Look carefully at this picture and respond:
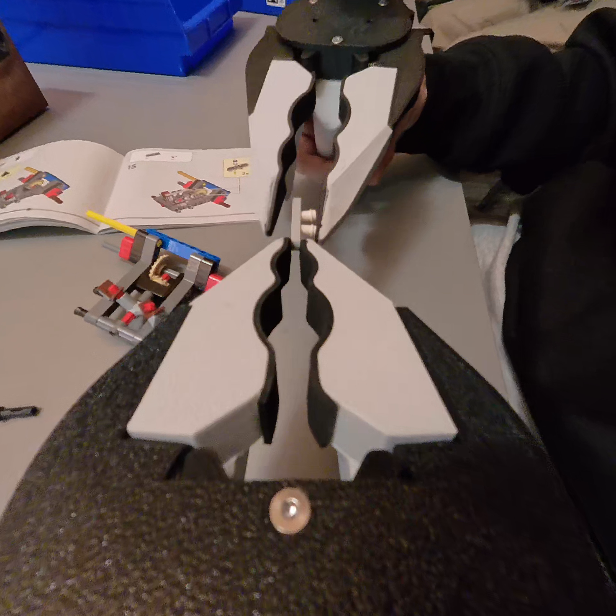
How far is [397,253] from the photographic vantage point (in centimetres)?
24.4

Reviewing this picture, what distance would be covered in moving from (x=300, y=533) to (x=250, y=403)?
0.026 m

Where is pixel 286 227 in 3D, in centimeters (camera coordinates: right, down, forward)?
(-1.7, -6.4, 25.5)

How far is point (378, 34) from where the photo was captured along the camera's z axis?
168mm

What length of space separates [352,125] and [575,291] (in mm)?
179

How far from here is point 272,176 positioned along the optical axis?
0.480ft

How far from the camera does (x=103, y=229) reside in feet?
0.802

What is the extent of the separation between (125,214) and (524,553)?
287 millimetres

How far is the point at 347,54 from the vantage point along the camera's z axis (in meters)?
0.171

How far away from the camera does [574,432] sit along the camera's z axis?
185mm

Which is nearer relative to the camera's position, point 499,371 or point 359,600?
point 359,600

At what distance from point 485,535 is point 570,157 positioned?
0.340 meters

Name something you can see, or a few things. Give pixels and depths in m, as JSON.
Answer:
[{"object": "partly built model", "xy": [152, 281], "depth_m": 0.207}, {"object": "open instruction booklet", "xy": [100, 186], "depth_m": 0.264}, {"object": "thin grey Lego beam", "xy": [296, 218], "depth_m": 0.150}, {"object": "black pin", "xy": [8, 413], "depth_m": 0.171}]

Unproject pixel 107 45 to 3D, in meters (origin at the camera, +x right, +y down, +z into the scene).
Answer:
(-0.247, -0.324, 0.374)

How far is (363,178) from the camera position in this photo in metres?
0.150

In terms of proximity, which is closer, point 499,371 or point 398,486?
point 398,486

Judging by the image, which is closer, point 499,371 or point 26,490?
point 26,490

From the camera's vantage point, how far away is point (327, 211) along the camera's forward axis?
14.4 centimetres
